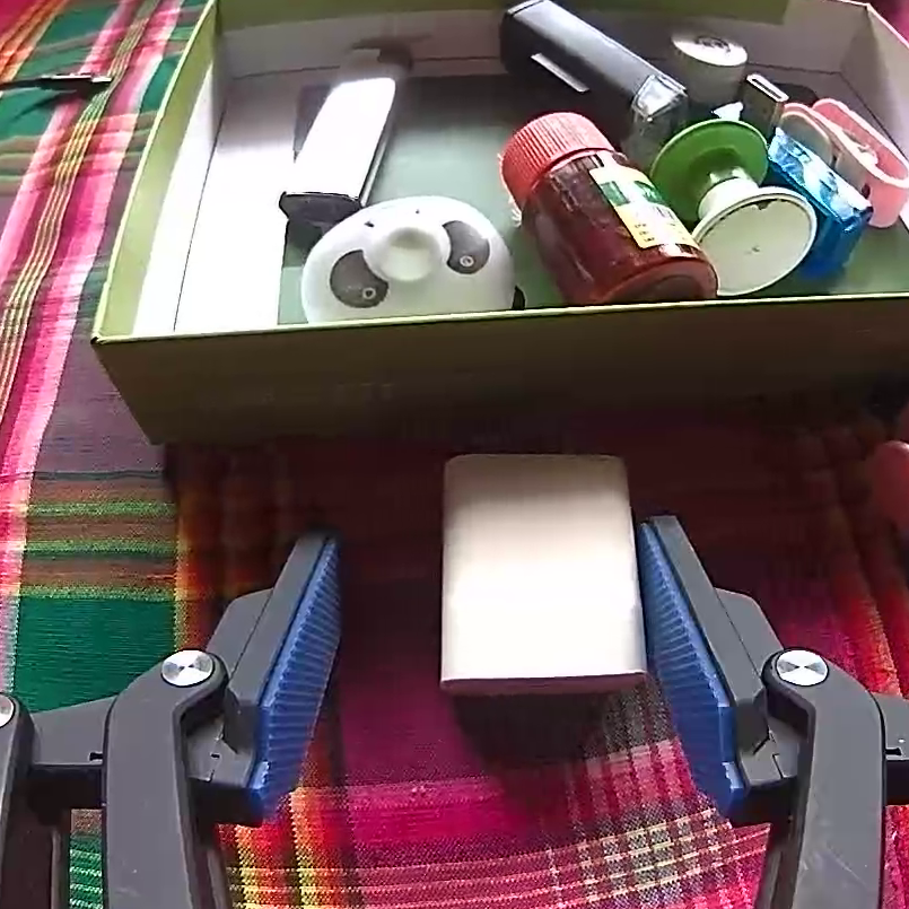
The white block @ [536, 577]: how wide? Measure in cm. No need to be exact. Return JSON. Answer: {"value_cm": 3}
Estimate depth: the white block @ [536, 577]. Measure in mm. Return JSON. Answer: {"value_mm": 106}
